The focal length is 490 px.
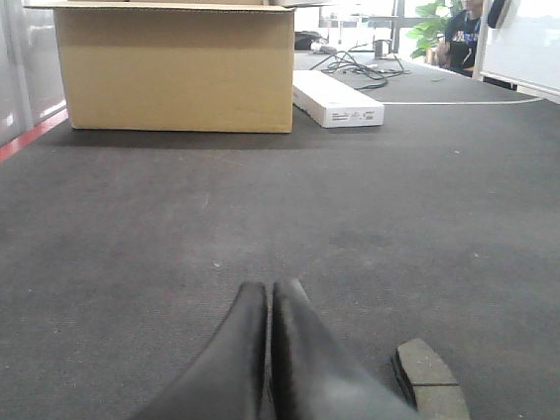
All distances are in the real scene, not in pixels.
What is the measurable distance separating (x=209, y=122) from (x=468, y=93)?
902 millimetres

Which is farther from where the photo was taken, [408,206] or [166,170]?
[166,170]

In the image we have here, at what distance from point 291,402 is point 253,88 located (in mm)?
940

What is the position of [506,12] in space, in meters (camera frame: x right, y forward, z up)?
(0.761, 1.654, 0.665)

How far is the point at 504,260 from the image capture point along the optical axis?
532mm

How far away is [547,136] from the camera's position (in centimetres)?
103.1

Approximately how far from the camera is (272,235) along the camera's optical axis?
1.884ft

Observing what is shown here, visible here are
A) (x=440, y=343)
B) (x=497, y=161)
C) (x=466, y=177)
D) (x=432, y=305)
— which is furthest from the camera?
(x=497, y=161)

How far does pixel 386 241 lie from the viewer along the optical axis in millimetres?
566

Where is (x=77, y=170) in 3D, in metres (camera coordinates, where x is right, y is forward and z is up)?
(-0.321, 0.772, 0.062)

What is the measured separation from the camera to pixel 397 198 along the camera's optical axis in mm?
692

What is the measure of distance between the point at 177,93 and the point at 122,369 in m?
0.71

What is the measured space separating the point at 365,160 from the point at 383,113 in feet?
0.95

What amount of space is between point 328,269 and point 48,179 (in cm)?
47.4

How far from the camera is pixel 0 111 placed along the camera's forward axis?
36.99 inches

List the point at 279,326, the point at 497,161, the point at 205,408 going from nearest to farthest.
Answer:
1. the point at 205,408
2. the point at 279,326
3. the point at 497,161

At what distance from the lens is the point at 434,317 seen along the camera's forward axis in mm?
434

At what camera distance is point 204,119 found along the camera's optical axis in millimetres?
998

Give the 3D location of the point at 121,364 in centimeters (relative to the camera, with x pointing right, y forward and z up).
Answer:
(-12.0, 37.4, -11.6)

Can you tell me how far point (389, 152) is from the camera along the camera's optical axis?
909mm

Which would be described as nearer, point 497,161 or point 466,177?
point 466,177

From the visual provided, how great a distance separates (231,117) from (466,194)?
49.6 cm

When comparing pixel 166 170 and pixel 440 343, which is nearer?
pixel 440 343
